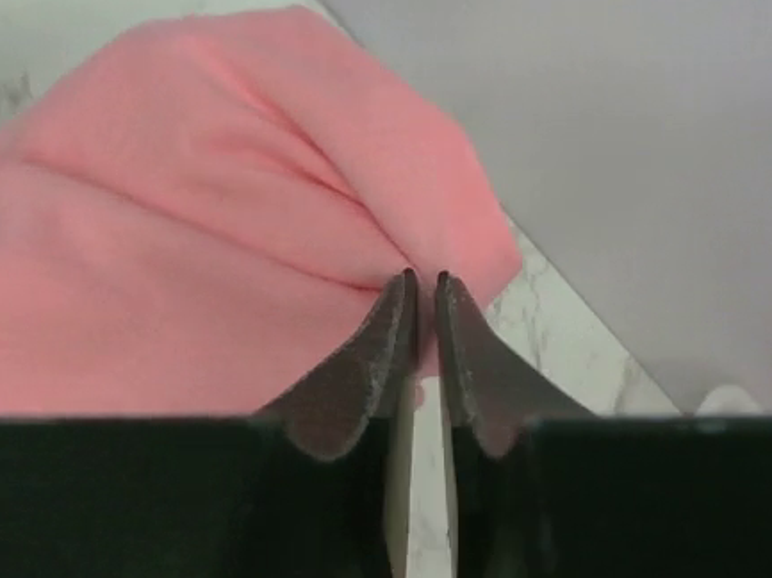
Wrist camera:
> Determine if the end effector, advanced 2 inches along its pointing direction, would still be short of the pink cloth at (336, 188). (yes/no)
No
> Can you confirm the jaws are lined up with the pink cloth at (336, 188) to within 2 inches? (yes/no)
Yes
